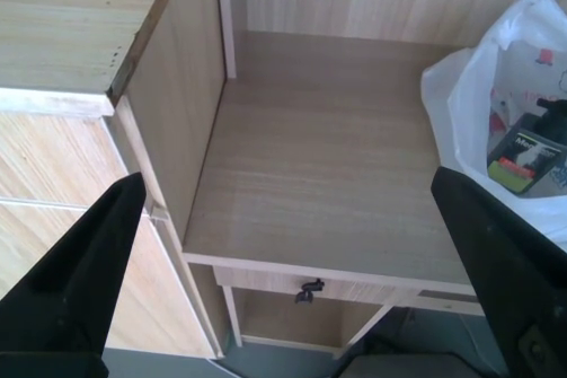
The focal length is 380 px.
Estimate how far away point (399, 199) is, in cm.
50.1
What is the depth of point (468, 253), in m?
0.109
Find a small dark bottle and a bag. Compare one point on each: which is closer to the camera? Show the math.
Small dark bottle: at (534, 147), depth ≈ 44.3 cm
Bag: at (537, 60), depth ≈ 56.1 cm
Depths: 44.3 < 56.1
Closer: small dark bottle
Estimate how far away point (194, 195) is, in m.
0.497
